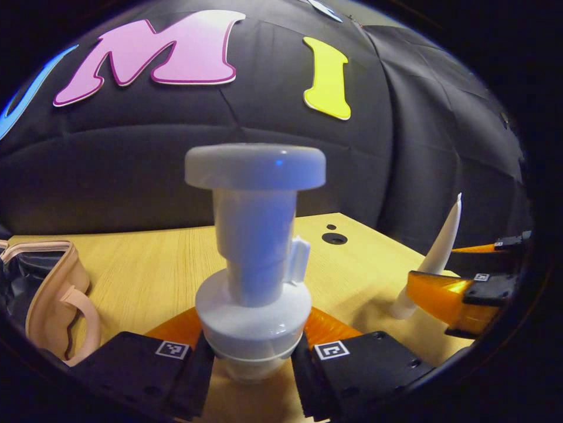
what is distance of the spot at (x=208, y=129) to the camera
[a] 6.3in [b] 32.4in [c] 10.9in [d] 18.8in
[c] 10.9in
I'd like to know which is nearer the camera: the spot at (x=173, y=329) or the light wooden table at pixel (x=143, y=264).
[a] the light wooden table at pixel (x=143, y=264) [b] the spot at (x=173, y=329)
[b] the spot at (x=173, y=329)
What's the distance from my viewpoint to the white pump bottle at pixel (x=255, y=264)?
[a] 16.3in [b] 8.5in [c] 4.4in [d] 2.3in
[d] 2.3in
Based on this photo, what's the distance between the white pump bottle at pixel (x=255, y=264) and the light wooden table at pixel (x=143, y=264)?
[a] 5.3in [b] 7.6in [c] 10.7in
[c] 10.7in
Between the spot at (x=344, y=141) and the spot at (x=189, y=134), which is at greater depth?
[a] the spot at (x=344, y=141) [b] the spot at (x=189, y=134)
[a] the spot at (x=344, y=141)
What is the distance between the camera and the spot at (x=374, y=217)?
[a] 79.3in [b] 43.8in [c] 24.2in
[c] 24.2in
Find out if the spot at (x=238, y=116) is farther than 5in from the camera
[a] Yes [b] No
[a] Yes
